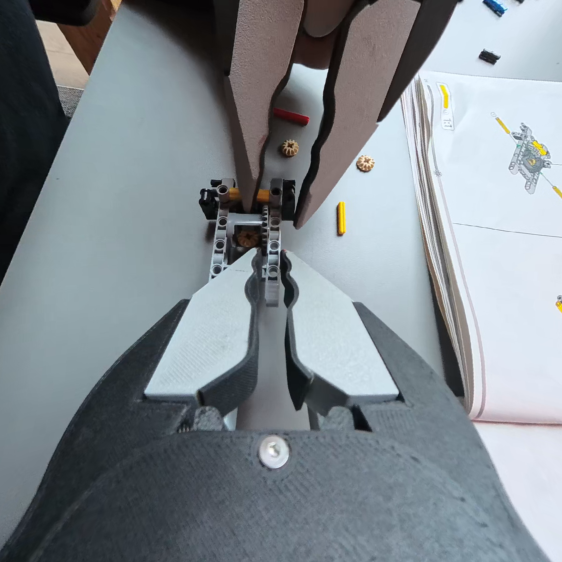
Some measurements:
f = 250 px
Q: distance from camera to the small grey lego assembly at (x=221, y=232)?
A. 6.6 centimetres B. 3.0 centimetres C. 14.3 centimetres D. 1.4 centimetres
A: C
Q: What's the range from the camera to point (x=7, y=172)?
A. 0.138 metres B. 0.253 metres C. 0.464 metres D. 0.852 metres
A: A
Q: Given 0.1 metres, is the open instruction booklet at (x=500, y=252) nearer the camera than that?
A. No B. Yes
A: A
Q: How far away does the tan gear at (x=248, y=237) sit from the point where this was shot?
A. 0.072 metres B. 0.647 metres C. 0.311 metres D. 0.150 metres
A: D
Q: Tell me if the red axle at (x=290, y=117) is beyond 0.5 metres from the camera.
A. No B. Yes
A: A
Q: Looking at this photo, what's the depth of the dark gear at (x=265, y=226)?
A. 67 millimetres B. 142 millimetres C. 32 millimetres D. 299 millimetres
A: B
